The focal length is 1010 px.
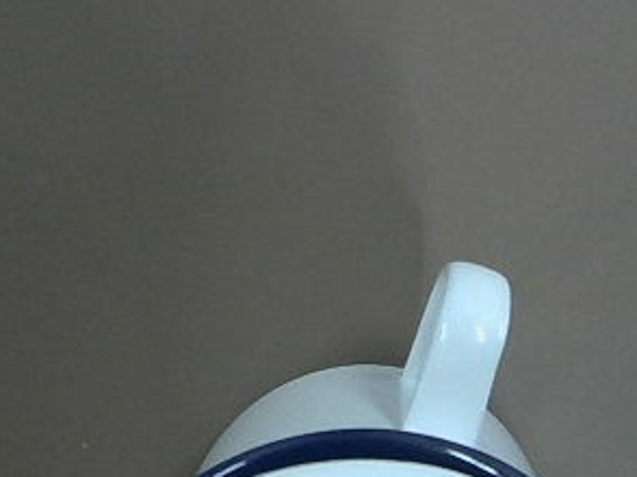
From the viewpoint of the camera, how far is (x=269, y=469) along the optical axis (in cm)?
17.2

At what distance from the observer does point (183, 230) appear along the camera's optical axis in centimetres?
26.6

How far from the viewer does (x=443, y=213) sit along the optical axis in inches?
10.37

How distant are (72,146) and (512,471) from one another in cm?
14.7

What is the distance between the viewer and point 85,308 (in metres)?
0.268

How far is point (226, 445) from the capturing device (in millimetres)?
254

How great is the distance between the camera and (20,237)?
0.267 meters

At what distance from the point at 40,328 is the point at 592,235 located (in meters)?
0.146

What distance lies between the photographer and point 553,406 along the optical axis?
268 mm

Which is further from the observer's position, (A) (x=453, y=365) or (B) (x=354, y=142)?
(B) (x=354, y=142)

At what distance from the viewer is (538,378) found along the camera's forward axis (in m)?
0.267

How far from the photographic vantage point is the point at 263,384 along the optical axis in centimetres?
26.8

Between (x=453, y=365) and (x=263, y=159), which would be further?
(x=263, y=159)

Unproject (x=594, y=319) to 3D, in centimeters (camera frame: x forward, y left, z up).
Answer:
(26.5, -7.4, -2.2)

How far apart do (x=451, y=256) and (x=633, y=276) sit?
1.94 inches

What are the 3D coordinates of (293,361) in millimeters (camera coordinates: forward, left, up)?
(267, 6, -32)

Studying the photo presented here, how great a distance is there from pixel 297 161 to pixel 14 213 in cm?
7.4

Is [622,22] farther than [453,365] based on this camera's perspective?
Yes

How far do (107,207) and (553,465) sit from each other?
13.7 centimetres

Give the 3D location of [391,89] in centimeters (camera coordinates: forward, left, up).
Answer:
(26.1, -1.9, 3.9)

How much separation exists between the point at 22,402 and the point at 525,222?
0.139 m
